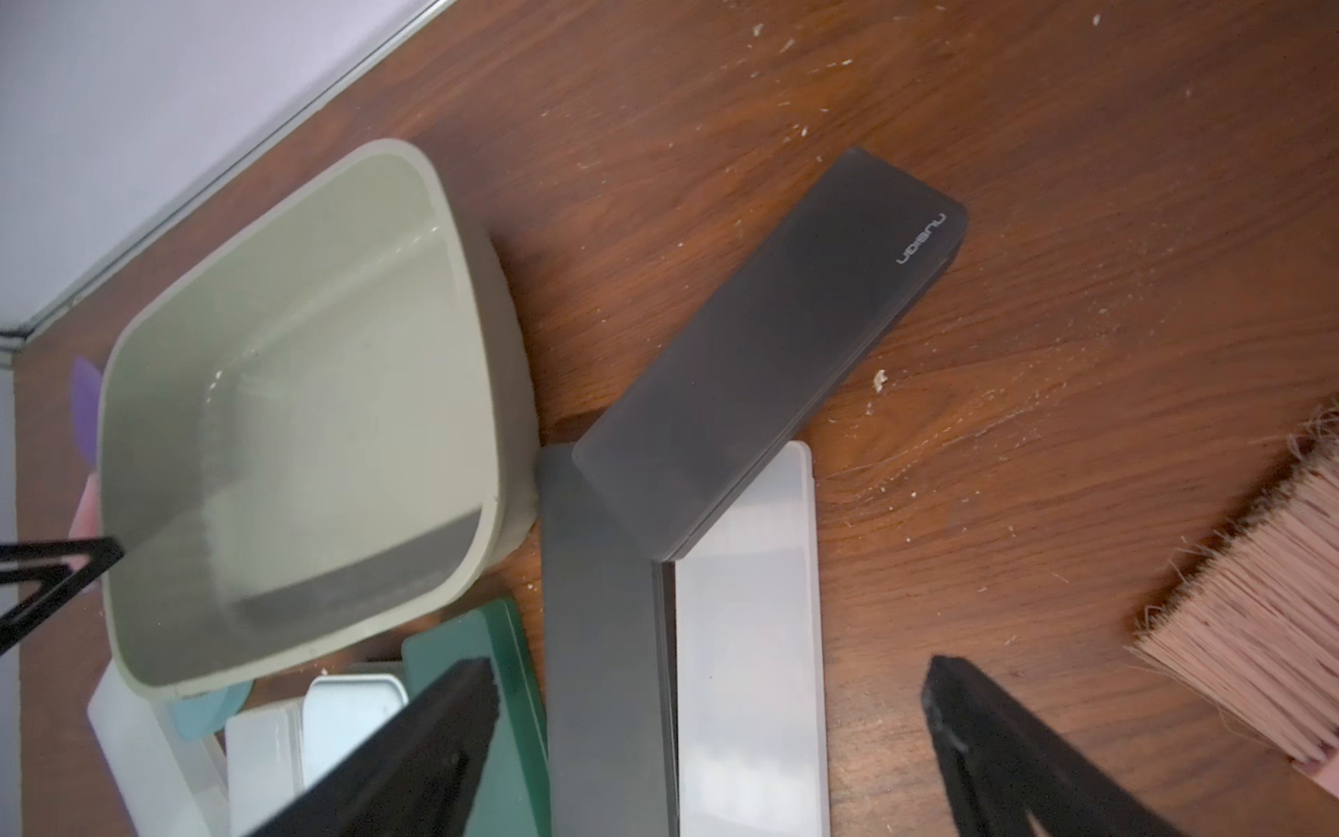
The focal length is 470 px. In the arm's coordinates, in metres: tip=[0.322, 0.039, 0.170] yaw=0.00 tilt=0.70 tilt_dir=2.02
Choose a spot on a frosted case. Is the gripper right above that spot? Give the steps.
Frosted case: pixel (750, 653)
Spot straight below the gripper: (785, 584)
Gap right in the picture: about -0.017 m
Gap up in the picture: about -0.030 m
Picture right, in the arm's axes = (cos(yaw), sin(yaw)) = (cos(0.00), sin(0.00)) = (1.000, 0.000)
Picture up, in the arm's axes = (-sin(yaw), cos(yaw)) = (0.000, 1.000)
Move = gap right * picture right + gap up * picture up = -0.017 * (1.000, 0.000) + (-0.030) * (0.000, 1.000) = (-0.017, -0.030) m
New position = tip + move = (0.322, 0.039) + (-0.017, -0.030) = (0.305, 0.009) m
Distance to move = sqrt((-0.017)^2 + (-0.030)^2) = 0.034 m
Lined up (within 0.02 m)? 0.034 >= 0.02, so no
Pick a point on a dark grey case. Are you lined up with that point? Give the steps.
Dark grey case: pixel (600, 653)
Spot straight below the gripper: (785, 584)
Gap right in the picture: about -0.096 m
Gap up in the picture: about -0.038 m
Picture right, in the arm's axes = (cos(yaw), sin(yaw)) = (cos(0.00), sin(0.00)) = (1.000, 0.000)
Picture up, in the arm's axes = (-sin(yaw), cos(yaw)) = (0.000, 1.000)
Move = gap right * picture right + gap up * picture up = -0.096 * (1.000, 0.000) + (-0.038) * (0.000, 1.000) = (-0.096, -0.038) m
New position = tip + move = (0.322, 0.039) + (-0.096, -0.038) = (0.226, 0.001) m
Distance to move = sqrt((-0.096)^2 + (-0.038)^2) = 0.103 m
Lined up (within 0.02 m)? 0.103 >= 0.02, so no
